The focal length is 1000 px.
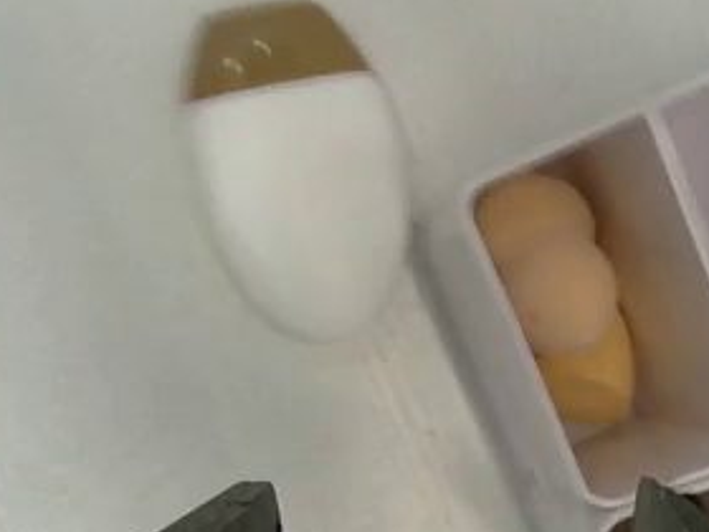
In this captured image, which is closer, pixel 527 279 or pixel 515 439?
pixel 527 279

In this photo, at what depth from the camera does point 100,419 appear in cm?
31.8

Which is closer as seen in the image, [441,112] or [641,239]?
[641,239]

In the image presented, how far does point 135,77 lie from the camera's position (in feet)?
1.080

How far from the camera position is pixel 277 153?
1.015ft

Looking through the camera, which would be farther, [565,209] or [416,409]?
[416,409]

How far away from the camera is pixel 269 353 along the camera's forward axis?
0.327 m

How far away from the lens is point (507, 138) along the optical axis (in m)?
0.343

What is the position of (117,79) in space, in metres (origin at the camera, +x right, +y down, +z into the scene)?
(-0.072, -0.056, 0.328)

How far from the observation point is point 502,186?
0.293 metres

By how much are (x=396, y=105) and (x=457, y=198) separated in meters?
0.036

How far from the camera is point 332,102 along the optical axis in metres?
0.311

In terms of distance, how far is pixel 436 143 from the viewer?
1.115ft

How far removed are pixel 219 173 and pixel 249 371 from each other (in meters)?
0.063

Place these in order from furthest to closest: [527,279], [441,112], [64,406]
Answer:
1. [441,112]
2. [64,406]
3. [527,279]

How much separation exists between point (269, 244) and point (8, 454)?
10.2 centimetres

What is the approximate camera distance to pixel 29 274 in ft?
1.050

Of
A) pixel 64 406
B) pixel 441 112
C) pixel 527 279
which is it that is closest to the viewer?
pixel 527 279

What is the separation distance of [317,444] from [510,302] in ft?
0.291

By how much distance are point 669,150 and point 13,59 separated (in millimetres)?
198

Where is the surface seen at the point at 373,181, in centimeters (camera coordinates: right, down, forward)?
(0.7, -2.5, 31.3)

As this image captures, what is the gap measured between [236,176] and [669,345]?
5.49 inches

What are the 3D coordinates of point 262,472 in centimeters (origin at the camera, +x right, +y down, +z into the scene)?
(-3.0, 6.7, 32.3)
